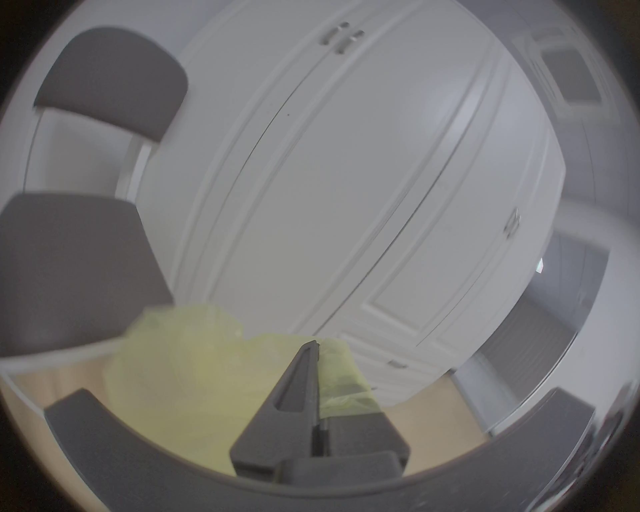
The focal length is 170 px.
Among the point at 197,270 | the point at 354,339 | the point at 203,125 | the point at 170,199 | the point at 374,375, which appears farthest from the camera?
the point at 374,375

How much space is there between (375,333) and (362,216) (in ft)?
1.246

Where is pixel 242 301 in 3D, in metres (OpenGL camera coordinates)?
(-0.218, -0.127, -0.457)

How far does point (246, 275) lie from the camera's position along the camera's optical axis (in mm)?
430

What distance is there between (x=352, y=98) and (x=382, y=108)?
0.072 m

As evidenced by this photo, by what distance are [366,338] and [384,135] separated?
22.71 inches

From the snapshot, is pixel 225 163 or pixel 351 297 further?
pixel 351 297

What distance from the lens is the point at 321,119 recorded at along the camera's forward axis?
31.2cm

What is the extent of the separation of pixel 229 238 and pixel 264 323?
10.63 inches

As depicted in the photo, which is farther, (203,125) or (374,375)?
(374,375)

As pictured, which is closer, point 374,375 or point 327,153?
point 327,153

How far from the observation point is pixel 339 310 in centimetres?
48.0

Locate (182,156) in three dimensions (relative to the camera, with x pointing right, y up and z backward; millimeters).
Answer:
(-334, 244, -312)

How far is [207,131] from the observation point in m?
0.299

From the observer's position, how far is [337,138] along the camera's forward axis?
0.329 meters

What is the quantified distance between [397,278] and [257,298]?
15.58 inches

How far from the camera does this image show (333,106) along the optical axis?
0.990ft

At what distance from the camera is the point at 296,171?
35.1 centimetres

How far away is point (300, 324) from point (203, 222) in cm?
38.8

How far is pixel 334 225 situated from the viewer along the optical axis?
0.397 meters

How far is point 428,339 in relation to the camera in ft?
1.861

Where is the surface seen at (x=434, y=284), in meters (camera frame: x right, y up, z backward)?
(0.359, -0.087, -0.476)

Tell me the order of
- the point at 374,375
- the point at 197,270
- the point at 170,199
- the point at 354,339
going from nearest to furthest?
the point at 170,199 → the point at 197,270 → the point at 354,339 → the point at 374,375
